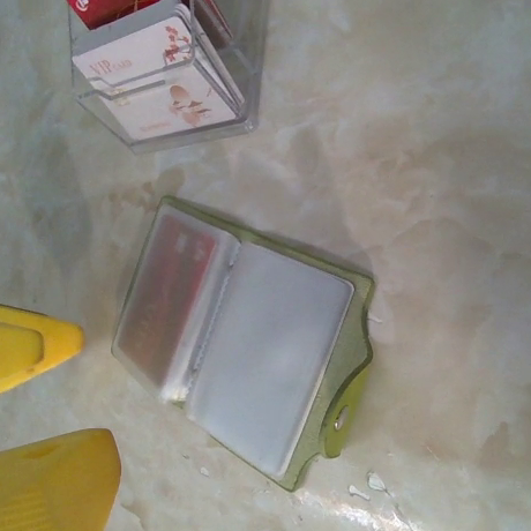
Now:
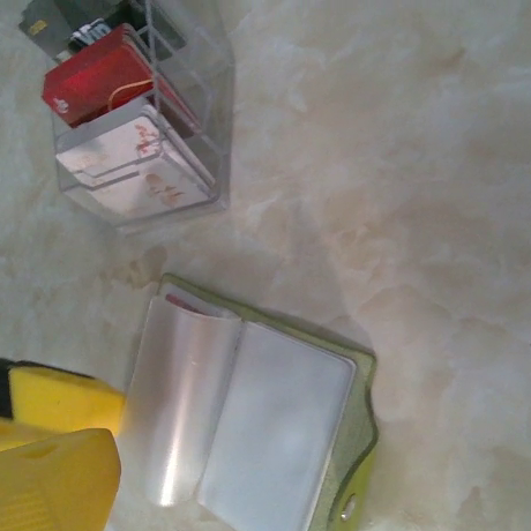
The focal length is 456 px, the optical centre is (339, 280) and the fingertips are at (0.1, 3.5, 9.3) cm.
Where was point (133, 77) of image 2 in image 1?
out of view
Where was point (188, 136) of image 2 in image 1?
[220, 47]
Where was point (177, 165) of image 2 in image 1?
[207, 76]
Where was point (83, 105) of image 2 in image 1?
[105, 3]
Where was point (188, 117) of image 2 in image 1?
[222, 25]
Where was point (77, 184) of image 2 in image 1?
[94, 91]
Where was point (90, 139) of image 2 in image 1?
[112, 41]
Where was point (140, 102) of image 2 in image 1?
[172, 0]
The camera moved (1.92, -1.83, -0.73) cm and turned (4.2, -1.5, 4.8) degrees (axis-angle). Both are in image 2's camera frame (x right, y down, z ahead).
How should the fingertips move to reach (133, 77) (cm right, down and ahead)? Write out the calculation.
Match in image 1: out of view, so can't triangulate
Depth: about 23.6 cm
Right of the camera: about -10.8 cm
Down from the camera: about -10.6 cm
Offset = (right, down, depth) - fingertips = (-10.8, -10.6, 23.6) - (0.1, 3.5, 9.3) = (-10.9, -14.1, 14.3) cm
Between the fingers? no
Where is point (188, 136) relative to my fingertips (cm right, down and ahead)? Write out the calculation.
Match in image 1: (220, 47)
Lens distortion: small
Without the rotation = (220, 47) rotated by (-4.2, 1.5, -4.8) degrees = (219, 99)
Shift in y = 99 - 136 = -37 px
Pixels from centre = 99 - 280 = -181 px
Depth = (focal length * move down - pixels from centre * move ahead) / shift = (456 * (-1.83) - (-181) * (-0.73)) / (-37) = (-834.48 - 132.13) / (-37) = -966.61 / (-37) = 26.1 cm
Right of the camera = (x - centre x) * depth / focal length = (188 - 339) * 26.1 / 456 = -8.6 cm
Down from the camera = (y - centre y) * depth / focal length = (136 - 280) * 26.1 / 456 = -8.2 cm
Offset = (right, down, depth) - fingertips = (-8.6, -8.2, 26.1) - (0.1, 3.5, 9.3) = (-8.7, -11.7, 16.8) cm
Between the fingers? no
